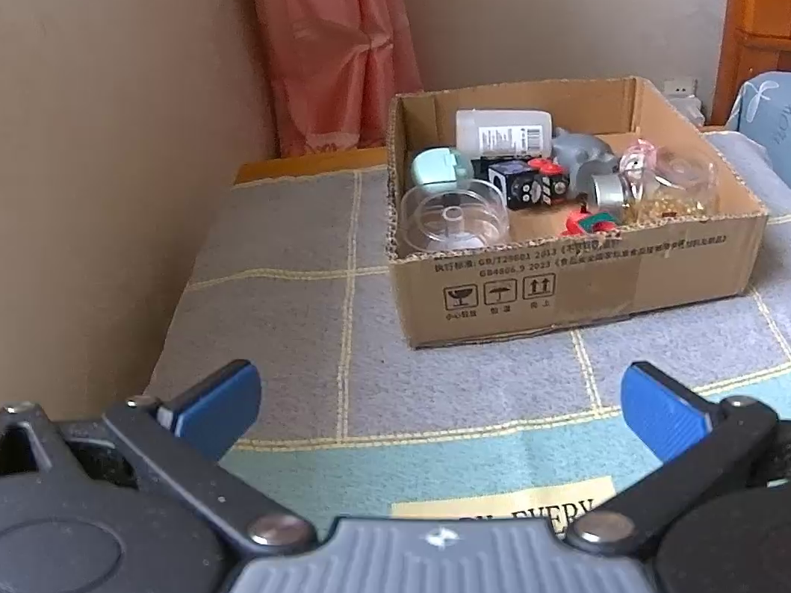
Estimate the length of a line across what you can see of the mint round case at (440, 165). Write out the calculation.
True size ~ 4.7 cm
Opposite edges: (410, 169), (467, 162)
Apparent size = sqrt((467 - 410)**2 + (169 - 162)**2) = 57 px
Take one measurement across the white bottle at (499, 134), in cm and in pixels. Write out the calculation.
True size ~ 8.4 cm
Opposite edges: (456, 134), (552, 134)
Apparent size = 552 - 456 = 96 px
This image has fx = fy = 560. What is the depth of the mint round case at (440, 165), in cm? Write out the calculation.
Depth = focal length * true size / apparent size = 560 * 4.7 / 57 = 46.2 cm
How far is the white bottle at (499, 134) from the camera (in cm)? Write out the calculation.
Depth = focal length * true size / apparent size = 560 * 8.4 / 96 = 49.0 cm
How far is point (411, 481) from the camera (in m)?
0.287
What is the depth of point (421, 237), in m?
0.371
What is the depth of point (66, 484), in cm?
5.9
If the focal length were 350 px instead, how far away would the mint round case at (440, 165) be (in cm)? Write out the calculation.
Depth = focal length * true size / apparent size = 350 * 4.7 / 57 = 28.9 cm
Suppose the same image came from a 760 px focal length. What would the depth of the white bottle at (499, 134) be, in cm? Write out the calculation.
Depth = focal length * true size / apparent size = 760 * 8.4 / 96 = 66.5 cm
